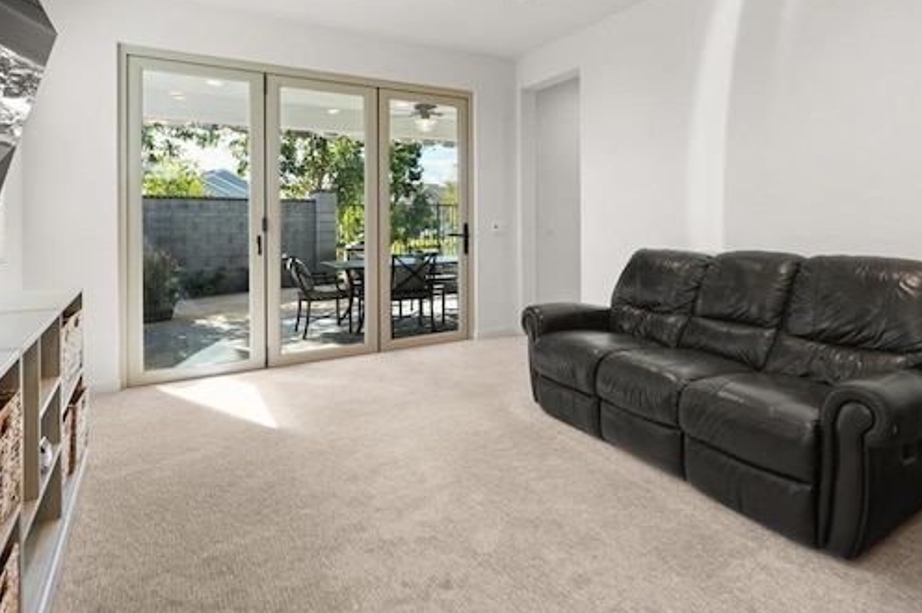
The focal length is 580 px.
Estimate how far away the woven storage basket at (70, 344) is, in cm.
230.8
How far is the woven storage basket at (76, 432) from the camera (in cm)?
247.4
